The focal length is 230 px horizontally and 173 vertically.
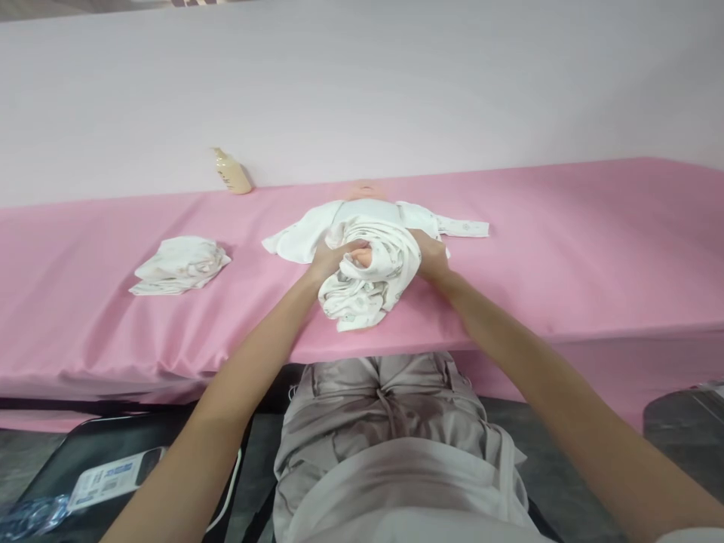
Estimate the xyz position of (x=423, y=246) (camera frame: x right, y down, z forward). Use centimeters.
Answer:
(8.6, -4.6, 32.7)

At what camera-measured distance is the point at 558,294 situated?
36.9cm

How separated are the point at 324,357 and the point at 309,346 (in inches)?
1.14

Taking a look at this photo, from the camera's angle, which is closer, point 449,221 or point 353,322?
point 353,322

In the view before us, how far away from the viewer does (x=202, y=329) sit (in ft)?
1.196

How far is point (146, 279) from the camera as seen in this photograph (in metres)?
0.435

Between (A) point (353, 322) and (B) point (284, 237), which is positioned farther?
(B) point (284, 237)

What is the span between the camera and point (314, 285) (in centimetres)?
32.1

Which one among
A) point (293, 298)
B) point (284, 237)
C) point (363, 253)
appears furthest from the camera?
point (284, 237)

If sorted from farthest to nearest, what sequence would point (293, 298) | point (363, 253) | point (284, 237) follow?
point (284, 237) > point (293, 298) > point (363, 253)

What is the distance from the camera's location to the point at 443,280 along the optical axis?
341 mm

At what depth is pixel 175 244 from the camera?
0.486 m

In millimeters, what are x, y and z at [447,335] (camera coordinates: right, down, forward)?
(120, 116, 325)

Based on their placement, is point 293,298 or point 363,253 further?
point 293,298

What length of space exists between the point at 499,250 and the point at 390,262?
1.059ft

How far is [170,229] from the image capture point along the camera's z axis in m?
0.645

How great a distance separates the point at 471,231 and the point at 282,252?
41.2 centimetres

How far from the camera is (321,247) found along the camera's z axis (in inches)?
13.49

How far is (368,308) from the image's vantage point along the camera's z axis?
1.044 ft

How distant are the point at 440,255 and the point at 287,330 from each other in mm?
247

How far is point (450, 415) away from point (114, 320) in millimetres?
587

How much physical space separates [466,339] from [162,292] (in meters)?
0.530

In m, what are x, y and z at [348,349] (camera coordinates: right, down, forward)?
(-0.018, 0.140, 0.321)
